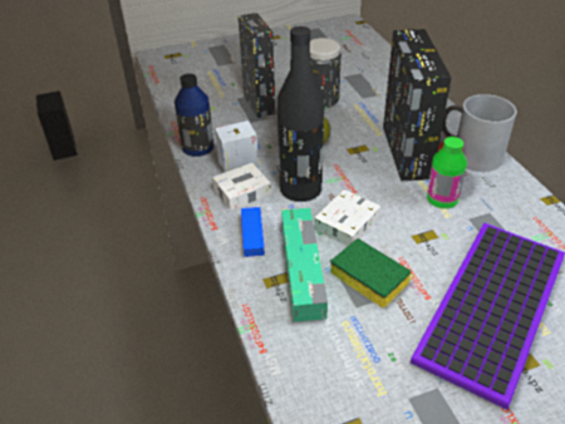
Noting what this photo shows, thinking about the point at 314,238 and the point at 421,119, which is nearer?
the point at 314,238

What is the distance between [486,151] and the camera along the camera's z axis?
41.12 inches

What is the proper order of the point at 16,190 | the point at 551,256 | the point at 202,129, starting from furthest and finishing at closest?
the point at 16,190, the point at 202,129, the point at 551,256

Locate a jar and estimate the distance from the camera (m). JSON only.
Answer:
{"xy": [327, 68], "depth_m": 1.174}

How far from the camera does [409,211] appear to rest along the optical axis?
1004 mm

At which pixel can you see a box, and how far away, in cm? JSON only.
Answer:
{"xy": [241, 186], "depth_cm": 102.0}

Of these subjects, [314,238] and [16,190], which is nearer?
[314,238]

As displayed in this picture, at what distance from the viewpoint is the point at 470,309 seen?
2.718 feet

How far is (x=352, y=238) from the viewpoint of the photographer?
0.928 metres

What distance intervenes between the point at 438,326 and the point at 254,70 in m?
0.613

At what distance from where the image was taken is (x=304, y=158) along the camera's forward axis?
96.4cm

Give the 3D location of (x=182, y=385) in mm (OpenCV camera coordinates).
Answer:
(-277, 484, 1677)

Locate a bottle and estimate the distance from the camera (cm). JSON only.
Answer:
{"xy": [300, 124], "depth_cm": 91.8}

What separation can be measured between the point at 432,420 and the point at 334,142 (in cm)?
58.6

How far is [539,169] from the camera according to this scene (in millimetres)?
2338

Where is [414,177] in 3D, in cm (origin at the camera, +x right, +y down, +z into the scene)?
(23.9, -6.2, 105.7)

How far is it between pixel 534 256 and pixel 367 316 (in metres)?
0.281

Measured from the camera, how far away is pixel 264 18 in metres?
1.510

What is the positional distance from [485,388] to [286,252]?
0.329m

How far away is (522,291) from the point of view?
0.849 meters
